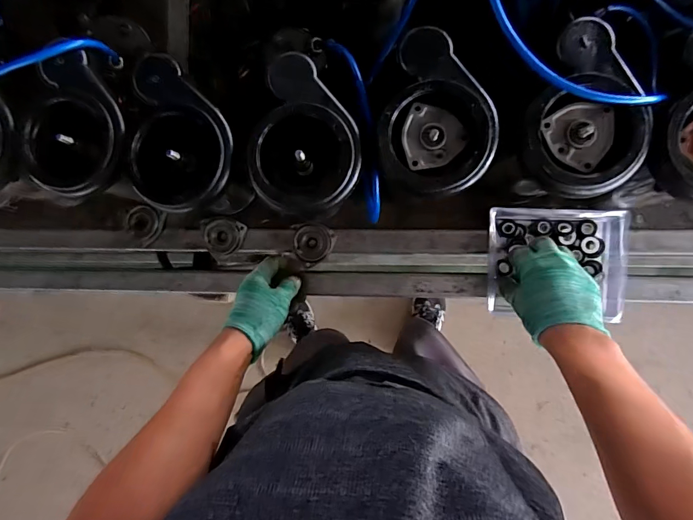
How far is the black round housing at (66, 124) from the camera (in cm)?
44.1
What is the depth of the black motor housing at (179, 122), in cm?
43.9
